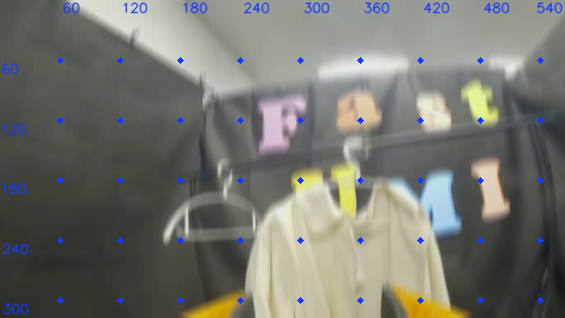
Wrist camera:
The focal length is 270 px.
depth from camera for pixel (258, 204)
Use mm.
976 mm.

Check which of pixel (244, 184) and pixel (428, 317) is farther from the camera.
Pixel (244, 184).

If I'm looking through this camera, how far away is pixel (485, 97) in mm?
825 mm.

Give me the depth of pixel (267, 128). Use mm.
1079 mm.

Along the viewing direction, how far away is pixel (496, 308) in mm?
543 mm.

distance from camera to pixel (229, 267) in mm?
913 mm.

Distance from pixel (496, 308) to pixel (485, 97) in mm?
976 mm.

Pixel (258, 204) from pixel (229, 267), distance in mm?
306 mm.

